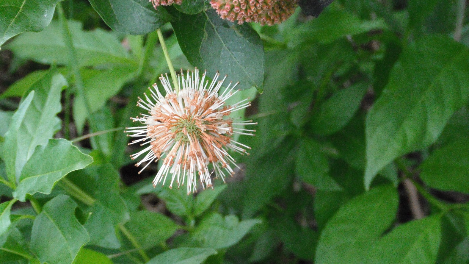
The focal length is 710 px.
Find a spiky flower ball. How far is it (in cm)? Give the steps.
Pixel: (190, 130)
Endpoints: (154, 185), (224, 79)
Size in the image = sqrt((224 - 154)^2 + (185 - 79)^2) = 127 px
True size ≈ 3.6 cm
Depth = focal length * true size / size in the image = 710 * 3.6 / 127 = 20.1 cm
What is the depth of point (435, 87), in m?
0.255
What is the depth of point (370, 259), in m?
0.265
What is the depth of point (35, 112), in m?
0.224
